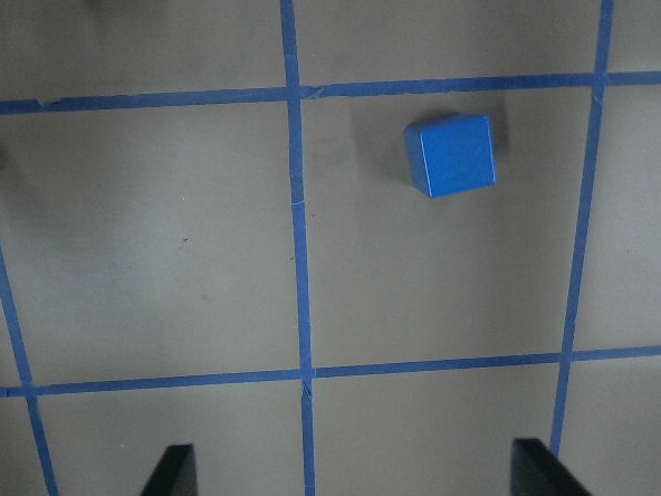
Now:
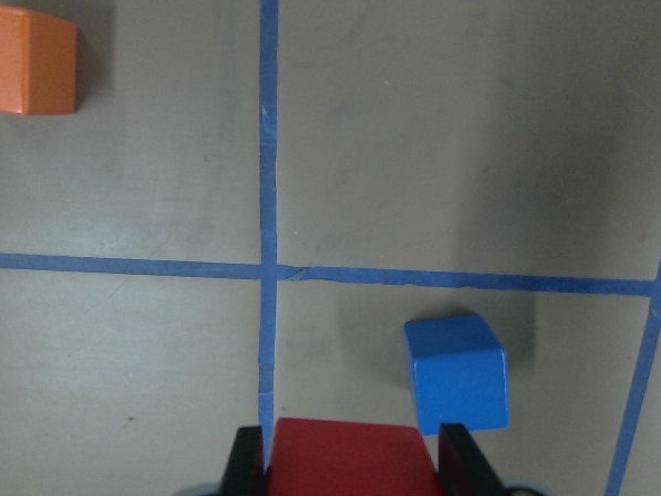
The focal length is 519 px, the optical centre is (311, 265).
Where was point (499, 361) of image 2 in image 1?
[486, 126]
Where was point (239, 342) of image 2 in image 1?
[272, 159]
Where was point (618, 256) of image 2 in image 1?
[564, 53]
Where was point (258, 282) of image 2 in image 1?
[285, 102]
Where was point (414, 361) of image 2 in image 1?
[420, 135]
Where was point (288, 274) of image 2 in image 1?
[309, 93]
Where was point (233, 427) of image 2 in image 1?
[273, 236]
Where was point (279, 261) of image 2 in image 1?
[301, 83]
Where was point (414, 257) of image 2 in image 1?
[409, 68]
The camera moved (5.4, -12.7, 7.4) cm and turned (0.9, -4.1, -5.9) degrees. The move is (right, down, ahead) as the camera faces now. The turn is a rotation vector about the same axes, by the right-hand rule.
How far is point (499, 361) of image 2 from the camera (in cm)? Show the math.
In image 1: (486, 126)
Lens distortion: small
Without the rotation = (486, 126) rotated by (-0.9, 4.1, 5.9) degrees = (541, 152)
Disparity in y = 152 − 361 = -209 px
Pixels from centre = 152 − 265 = -113 px
Depth = (focal length × move down − pixels from centre × move ahead) / disparity = (519 × (-12.7) − (-113) × 7.4) / (-209) = (-6591.3 − (-836.2)) / (-209) = -5755.1 / (-209) = 27.5 cm
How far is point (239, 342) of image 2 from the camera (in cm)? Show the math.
In image 1: (272, 159)
Lens distortion: small
Without the rotation = (272, 159) rotated by (-0.9, 4.1, 5.9) degrees = (320, 166)
Disparity in y = 166 − 342 = -176 px
Pixels from centre = 166 − 265 = -99 px
Depth = (focal length × move down − pixels from centre × move ahead) / disparity = (519 × (-12.7) − (-99) × 7.4) / (-176) = (-6591.3 − (-732.6)) / (-176) = -5858.7 / (-176) = 33.3 cm
